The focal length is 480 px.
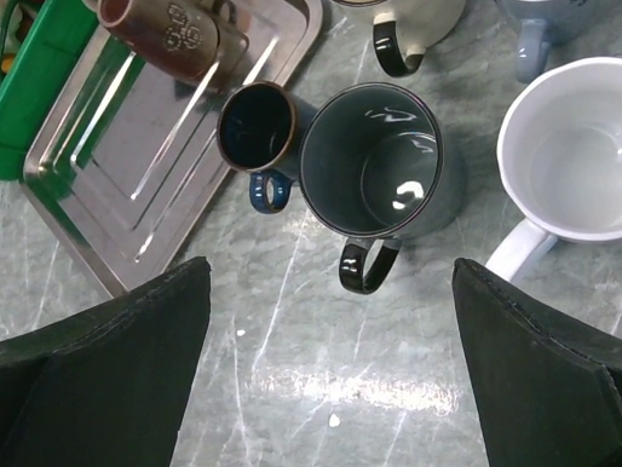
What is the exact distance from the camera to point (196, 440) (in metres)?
0.429

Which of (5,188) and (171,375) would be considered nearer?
(171,375)

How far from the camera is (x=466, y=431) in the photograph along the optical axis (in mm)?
317

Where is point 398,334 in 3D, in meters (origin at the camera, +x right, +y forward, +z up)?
(0.064, 0.344, -0.073)

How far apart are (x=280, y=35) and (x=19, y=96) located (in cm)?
29.1

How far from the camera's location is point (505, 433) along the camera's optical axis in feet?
0.323

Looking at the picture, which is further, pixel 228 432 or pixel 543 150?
pixel 228 432

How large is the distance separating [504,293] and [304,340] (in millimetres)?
287

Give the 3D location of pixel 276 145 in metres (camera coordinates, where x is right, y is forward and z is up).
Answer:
(-0.026, 0.363, 0.067)

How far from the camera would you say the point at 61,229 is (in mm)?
528

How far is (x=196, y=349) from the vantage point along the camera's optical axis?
0.139 m

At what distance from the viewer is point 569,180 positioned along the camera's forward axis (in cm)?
29.3

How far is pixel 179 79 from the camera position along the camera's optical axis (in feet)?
1.486

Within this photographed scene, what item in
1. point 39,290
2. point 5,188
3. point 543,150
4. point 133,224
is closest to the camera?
point 543,150

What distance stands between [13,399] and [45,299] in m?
0.539

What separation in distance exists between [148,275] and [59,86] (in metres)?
0.238

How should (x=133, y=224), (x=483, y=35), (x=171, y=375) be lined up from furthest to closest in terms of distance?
(x=133, y=224), (x=483, y=35), (x=171, y=375)

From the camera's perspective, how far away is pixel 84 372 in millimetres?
84

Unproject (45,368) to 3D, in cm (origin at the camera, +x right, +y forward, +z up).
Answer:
(-3.9, 7.4, -2.0)

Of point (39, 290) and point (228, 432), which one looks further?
point (39, 290)

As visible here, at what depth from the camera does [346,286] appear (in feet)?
0.948

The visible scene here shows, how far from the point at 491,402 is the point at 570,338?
3.4 cm

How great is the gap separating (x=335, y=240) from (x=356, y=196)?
47 millimetres
